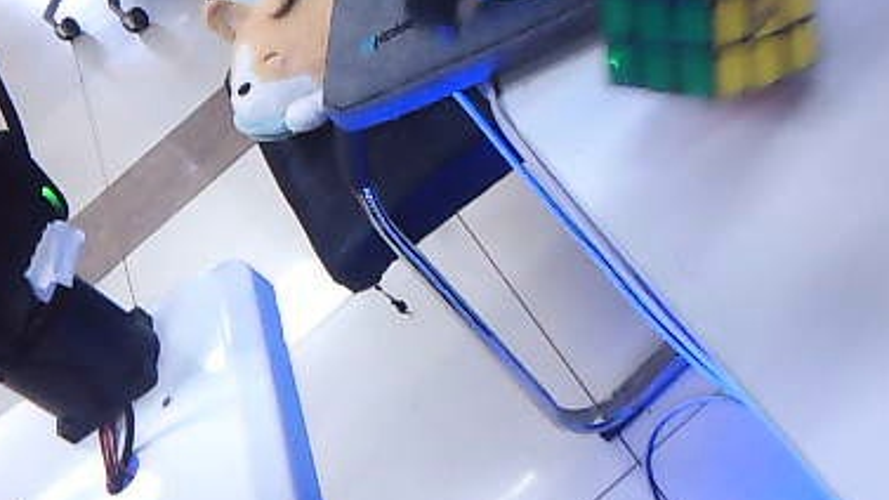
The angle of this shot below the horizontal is 39 degrees.
